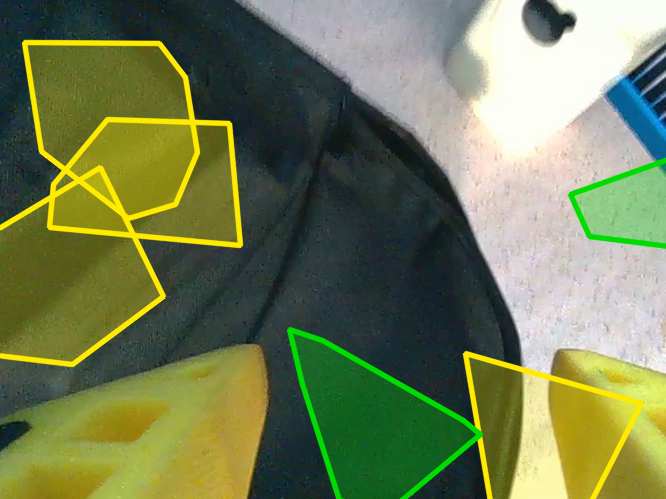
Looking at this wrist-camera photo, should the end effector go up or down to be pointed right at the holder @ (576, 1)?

In the wrist camera frame, the gripper points at the holder @ (576, 1) by going up.

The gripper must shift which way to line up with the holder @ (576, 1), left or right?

To center on the holder @ (576, 1), the arm must translate right.

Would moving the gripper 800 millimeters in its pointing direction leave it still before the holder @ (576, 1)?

No.

